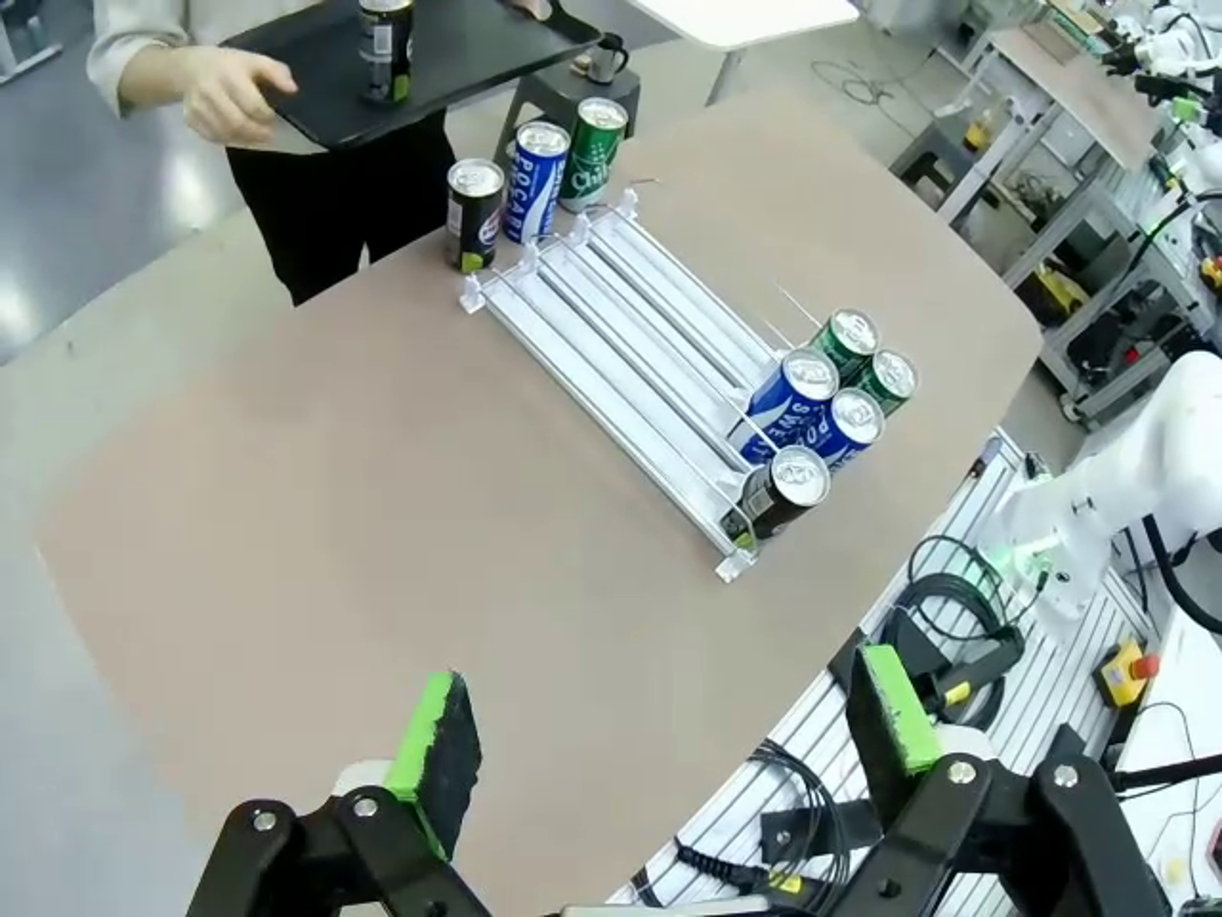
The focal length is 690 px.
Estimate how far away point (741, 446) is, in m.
0.651
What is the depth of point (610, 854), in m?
0.499
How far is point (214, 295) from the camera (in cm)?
155.6
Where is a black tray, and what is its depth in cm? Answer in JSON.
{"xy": [478, 46], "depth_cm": 66.0}
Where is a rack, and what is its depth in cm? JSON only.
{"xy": [663, 363], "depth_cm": 69.1}
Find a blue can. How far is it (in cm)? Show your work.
Position in the image: (850, 425)
Edges: (826, 405), (865, 450)
Apparent size = √((865 − 826)² + (450 − 405)²) = 60 px
Actual size ≈ 5.0 cm
Distance = focal length × actual size / apparent size = 690 × 5.0 / 60 = 57.5 cm
